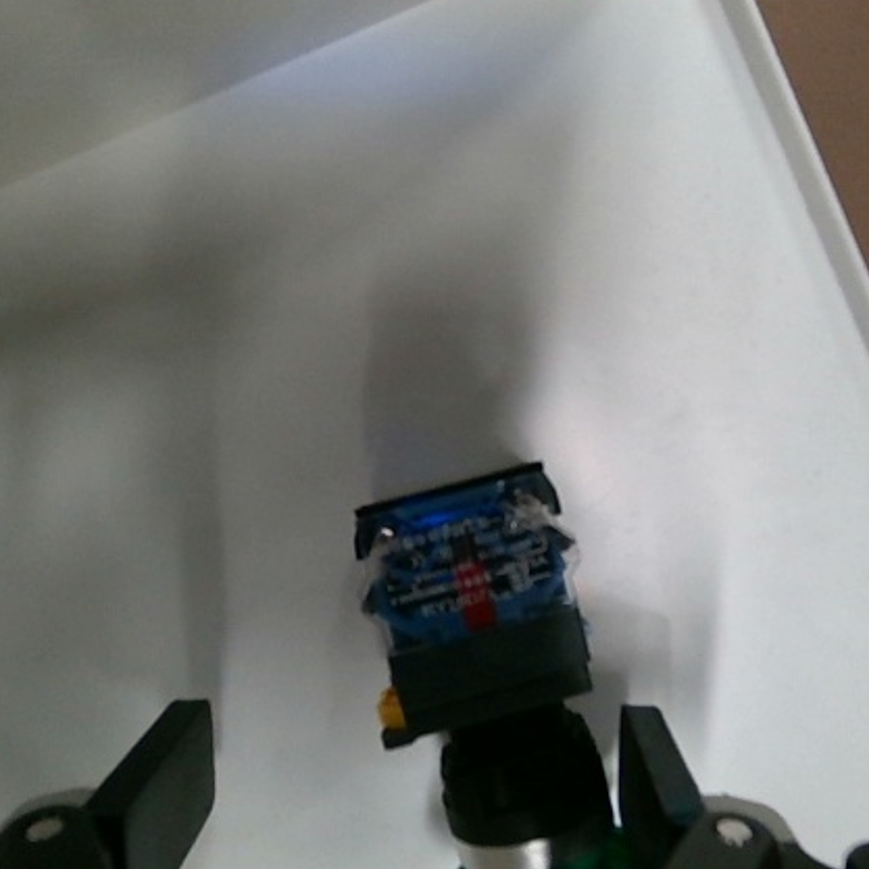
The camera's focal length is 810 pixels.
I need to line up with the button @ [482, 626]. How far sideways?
12 mm right
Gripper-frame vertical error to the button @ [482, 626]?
32 mm up
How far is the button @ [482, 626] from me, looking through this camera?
134 mm
